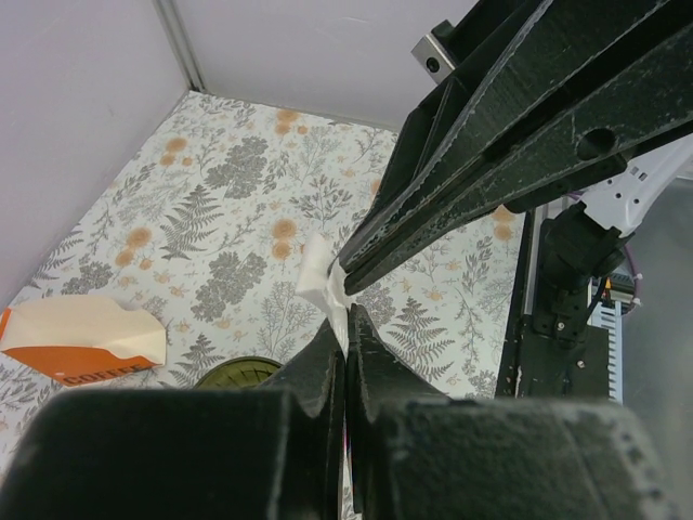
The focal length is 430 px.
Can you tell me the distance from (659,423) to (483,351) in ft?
0.722

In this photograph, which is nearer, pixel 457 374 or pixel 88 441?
pixel 88 441

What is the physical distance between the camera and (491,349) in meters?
0.569

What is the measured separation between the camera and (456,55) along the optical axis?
15.9cm

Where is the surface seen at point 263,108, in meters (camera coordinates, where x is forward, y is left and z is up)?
(0.848, 0.179, 0.305)

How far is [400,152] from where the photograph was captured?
15.5 cm

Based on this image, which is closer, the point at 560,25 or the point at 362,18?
the point at 560,25

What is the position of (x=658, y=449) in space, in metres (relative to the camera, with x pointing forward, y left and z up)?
(0.495, -0.361, -0.221)

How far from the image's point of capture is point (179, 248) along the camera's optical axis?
0.673 meters

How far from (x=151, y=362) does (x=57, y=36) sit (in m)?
0.494

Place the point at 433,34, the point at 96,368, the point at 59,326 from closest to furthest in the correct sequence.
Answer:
the point at 433,34, the point at 59,326, the point at 96,368

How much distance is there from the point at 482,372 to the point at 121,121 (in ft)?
2.429

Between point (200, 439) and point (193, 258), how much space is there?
0.676m

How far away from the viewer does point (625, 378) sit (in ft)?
1.771

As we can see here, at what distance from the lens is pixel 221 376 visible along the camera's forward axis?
35.8 cm

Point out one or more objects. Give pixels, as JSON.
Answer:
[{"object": "coffee filter", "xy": [321, 282]}]

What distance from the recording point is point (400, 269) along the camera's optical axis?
0.640 meters

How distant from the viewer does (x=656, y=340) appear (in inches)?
22.24
